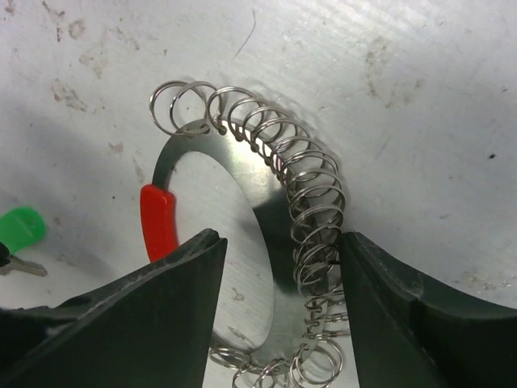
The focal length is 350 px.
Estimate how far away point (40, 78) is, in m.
0.172
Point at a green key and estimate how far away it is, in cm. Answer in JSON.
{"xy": [17, 229], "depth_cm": 20.6}
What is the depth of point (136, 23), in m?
0.148
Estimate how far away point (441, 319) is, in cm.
5.4
